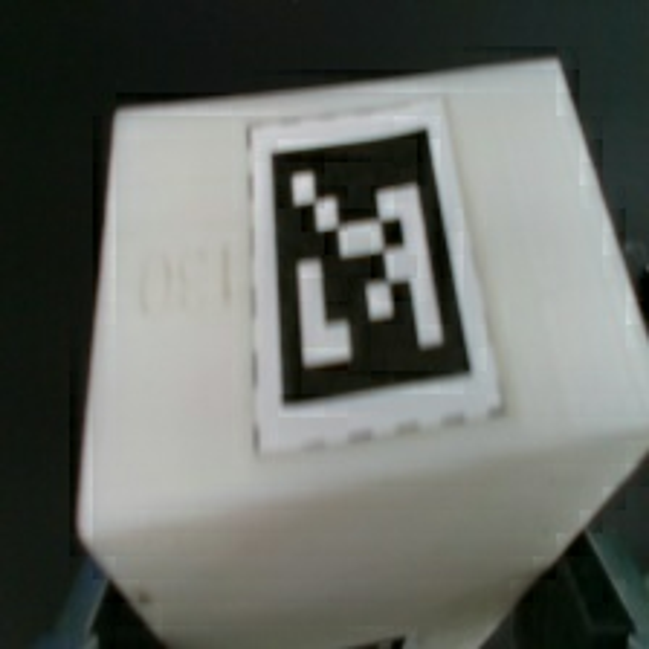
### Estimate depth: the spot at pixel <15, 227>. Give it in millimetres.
197

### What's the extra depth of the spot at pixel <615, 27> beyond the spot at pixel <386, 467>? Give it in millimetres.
267

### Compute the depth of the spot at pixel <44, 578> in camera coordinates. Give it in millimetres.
165

